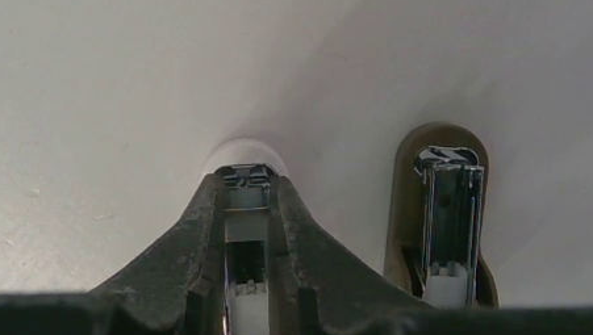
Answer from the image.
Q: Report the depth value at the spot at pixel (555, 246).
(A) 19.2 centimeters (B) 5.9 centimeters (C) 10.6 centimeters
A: (A)
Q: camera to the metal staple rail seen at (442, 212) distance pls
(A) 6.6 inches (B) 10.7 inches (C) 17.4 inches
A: (A)
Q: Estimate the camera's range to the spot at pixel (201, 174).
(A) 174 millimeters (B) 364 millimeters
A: (A)
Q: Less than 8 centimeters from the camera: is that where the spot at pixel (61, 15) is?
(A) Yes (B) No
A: (B)
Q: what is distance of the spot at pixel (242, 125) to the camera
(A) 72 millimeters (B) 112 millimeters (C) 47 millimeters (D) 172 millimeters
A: (D)
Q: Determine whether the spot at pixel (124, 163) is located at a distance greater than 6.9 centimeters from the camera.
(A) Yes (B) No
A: (A)
